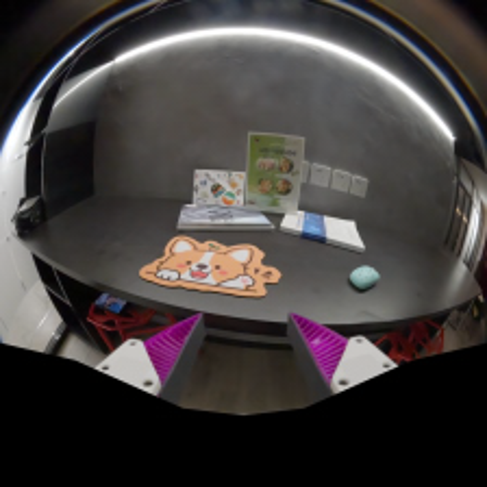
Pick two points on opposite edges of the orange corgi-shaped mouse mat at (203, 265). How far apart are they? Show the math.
Actual size ≈ 27.9 cm
Opposite edges: (154, 259), (282, 275)
Size in pixels = √((282 − 154)² + (275 − 259)²) = 129 px
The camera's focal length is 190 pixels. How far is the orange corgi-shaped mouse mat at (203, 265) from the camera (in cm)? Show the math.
Distance = focal length × actual size / size in pixels = 190 × 27.9 / 129 = 41.1 cm
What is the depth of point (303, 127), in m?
0.65
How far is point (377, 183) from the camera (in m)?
0.71
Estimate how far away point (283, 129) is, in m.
0.66
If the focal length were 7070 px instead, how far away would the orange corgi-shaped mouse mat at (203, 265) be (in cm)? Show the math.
Distance = focal length × actual size / size in pixels = 7070 × 27.9 / 129 = 1529.1 cm
